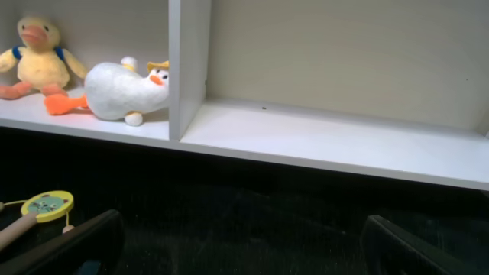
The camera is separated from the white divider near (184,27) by 278 millimeters.
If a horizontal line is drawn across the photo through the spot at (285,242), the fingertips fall above it.
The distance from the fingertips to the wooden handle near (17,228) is 286 millimeters.
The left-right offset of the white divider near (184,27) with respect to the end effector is 83 millimeters to the left.
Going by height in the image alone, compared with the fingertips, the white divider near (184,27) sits higher.
